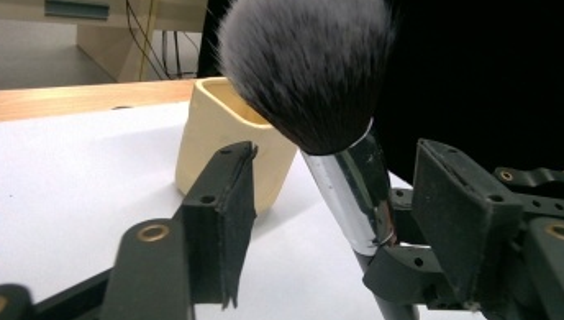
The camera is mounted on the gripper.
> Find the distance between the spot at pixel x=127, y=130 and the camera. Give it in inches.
15.5 inches.
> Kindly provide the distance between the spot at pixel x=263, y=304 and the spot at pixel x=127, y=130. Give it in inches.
9.5 inches.
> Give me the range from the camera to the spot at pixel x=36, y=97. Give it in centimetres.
42.5 centimetres.
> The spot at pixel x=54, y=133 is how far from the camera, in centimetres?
35.4 centimetres.
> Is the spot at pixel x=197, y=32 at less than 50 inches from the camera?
No.
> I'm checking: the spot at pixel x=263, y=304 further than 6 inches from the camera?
Yes.
